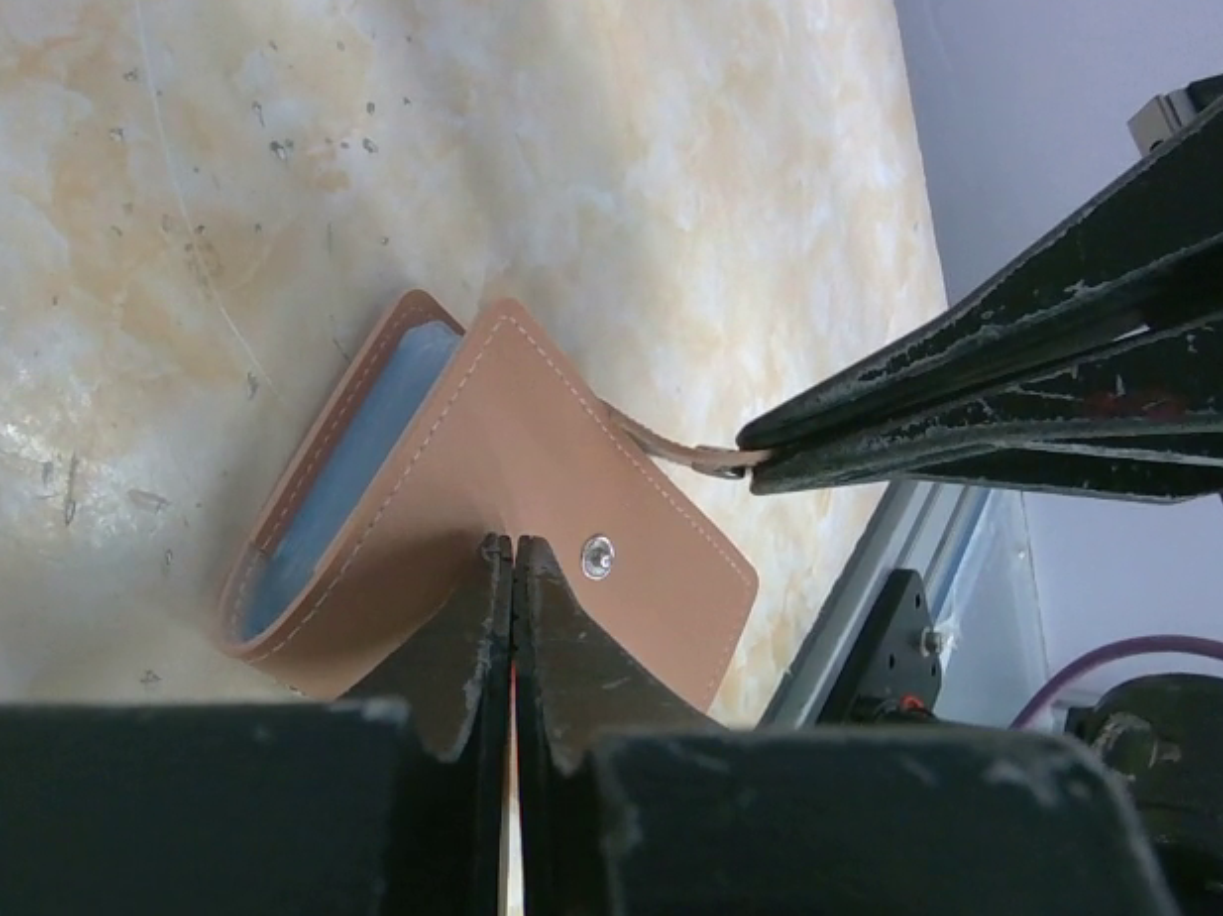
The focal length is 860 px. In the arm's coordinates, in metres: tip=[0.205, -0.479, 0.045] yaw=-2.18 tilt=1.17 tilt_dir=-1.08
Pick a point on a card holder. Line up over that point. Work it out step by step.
Card holder: pixel (514, 460)
Going straight down, the gripper lands at: (396, 553)
Gap right in the image ≈ -0.001 m
Gap up in the image ≈ 0.017 m
Image right, in the arm's axes = (cos(yaw), sin(yaw)) = (cos(-2.18), sin(-2.18)) = (-0.572, -0.820)
Image up, in the arm's axes = (-sin(yaw), cos(yaw)) = (0.820, -0.572)
Move = gap right × image right + gap up × image up = -0.001 × (-0.572, -0.820) + 0.017 × (0.820, -0.572) = (0.015, -0.009) m
New position = tip + move = (0.205, -0.479) + (0.015, -0.009) = (0.220, -0.488) m
Length of the move = √(0.015² + (-0.009)²) = 0.017 m
Already lined up (within 0.02 m)? 0.017 < 0.02, so yes
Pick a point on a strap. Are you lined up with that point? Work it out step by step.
Strap: pixel (724, 464)
Going straight down, the gripper lands at: (396, 553)
Gap right in the image ≈ 0.030 m
Gap up in the image ≈ 0.016 m
Image right, in the arm's axes = (cos(yaw), sin(yaw)) = (cos(-2.18), sin(-2.18)) = (-0.572, -0.820)
Image up, in the arm's axes = (-sin(yaw), cos(yaw)) = (0.820, -0.572)
Move = gap right × image right + gap up × image up = 0.030 × (-0.572, -0.820) + 0.016 × (0.820, -0.572) = (-0.004, -0.034) m
New position = tip + move = (0.205, -0.479) + (-0.004, -0.034) = (0.201, -0.513) m
Length of the move = √((-0.004)² + (-0.034)²) = 0.034 m
Lined up (within 0.02 m)? 0.034 ≥ 0.02, so no
